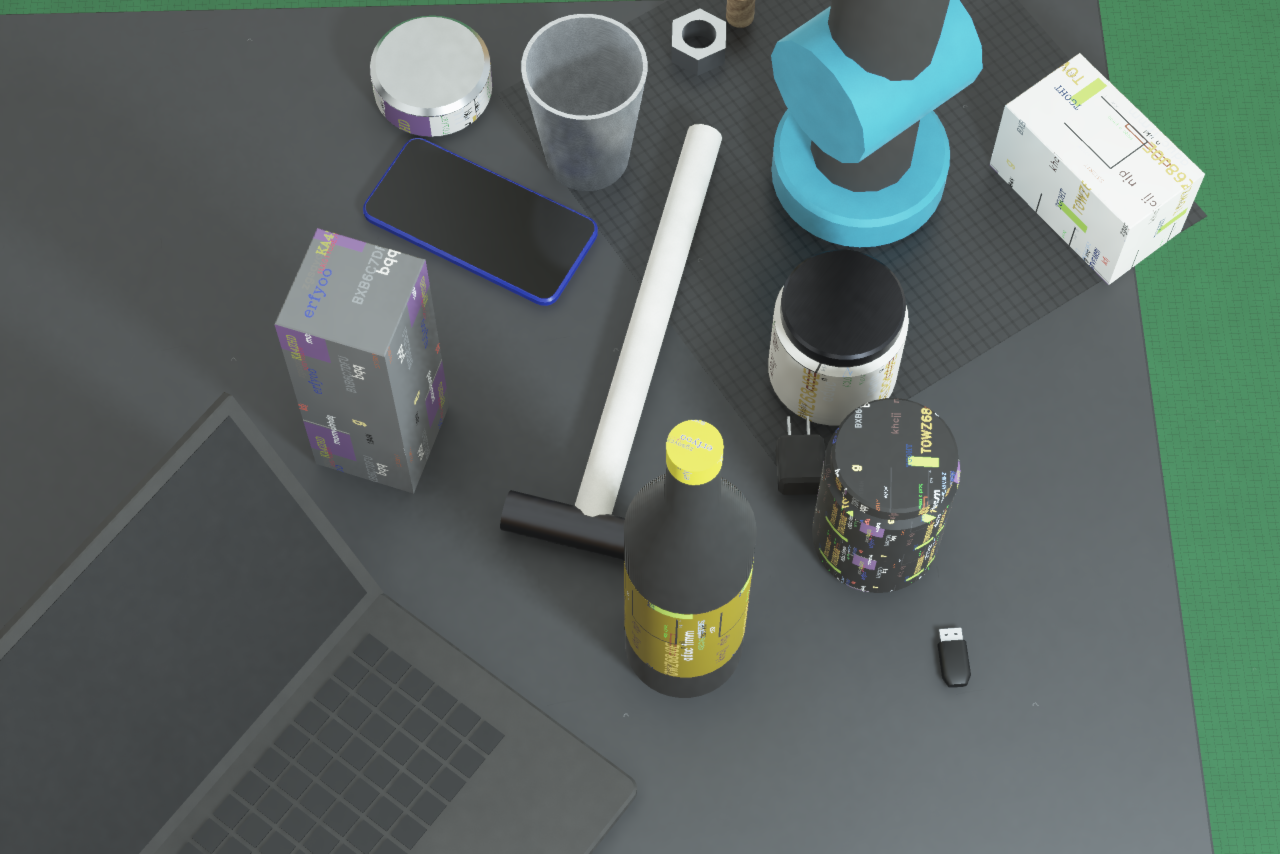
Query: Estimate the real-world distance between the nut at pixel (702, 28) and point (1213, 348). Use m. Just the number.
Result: 1.11
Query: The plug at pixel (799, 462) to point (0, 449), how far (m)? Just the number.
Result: 0.53
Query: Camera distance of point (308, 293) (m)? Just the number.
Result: 1.38
